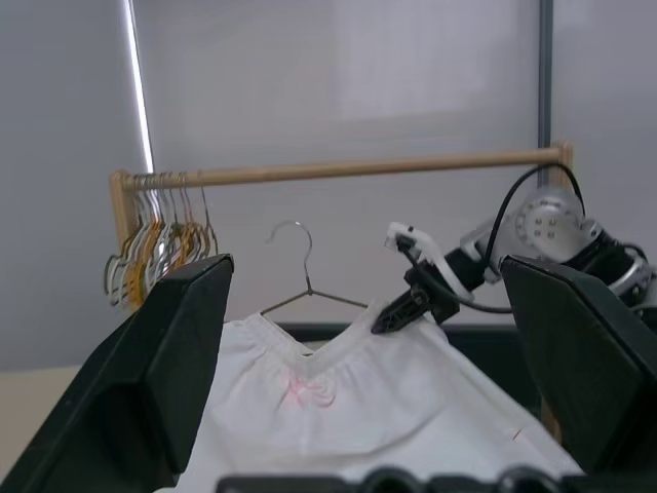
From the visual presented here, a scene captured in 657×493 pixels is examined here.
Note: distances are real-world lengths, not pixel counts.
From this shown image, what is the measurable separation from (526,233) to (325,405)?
0.267 metres

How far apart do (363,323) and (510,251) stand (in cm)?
18.2

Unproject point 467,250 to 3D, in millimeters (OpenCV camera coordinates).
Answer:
(141, 3, 409)

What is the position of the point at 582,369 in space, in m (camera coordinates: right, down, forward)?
(0.047, 0.022, 0.073)

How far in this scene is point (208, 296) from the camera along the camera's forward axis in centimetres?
8.5

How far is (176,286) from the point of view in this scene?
7.7 centimetres

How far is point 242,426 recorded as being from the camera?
422 millimetres

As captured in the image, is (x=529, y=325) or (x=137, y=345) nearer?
(x=137, y=345)

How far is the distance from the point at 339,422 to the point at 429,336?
133 millimetres

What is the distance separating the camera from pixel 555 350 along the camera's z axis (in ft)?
0.268

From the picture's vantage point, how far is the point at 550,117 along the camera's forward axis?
96.4cm

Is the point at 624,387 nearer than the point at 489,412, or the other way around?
the point at 624,387

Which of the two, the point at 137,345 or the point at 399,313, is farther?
the point at 399,313

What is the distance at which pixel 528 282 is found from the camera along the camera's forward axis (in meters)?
0.094

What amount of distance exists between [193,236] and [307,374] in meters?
0.429

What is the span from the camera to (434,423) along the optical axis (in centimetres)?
41.0

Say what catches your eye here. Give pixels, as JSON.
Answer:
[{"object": "wire hanger", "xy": [309, 291]}]

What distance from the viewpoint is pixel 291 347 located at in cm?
47.6
